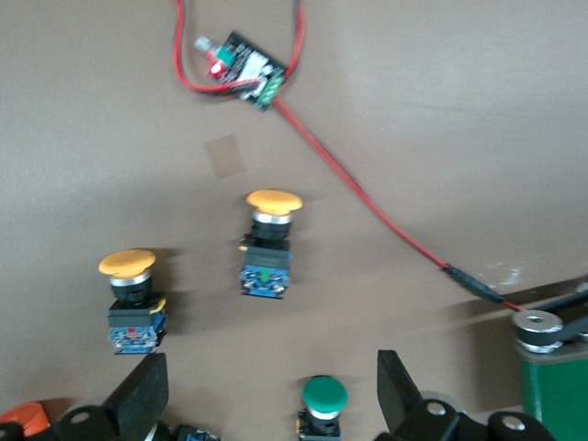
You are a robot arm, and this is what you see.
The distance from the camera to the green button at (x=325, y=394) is 30 cm.
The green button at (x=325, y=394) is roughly 4 cm across.
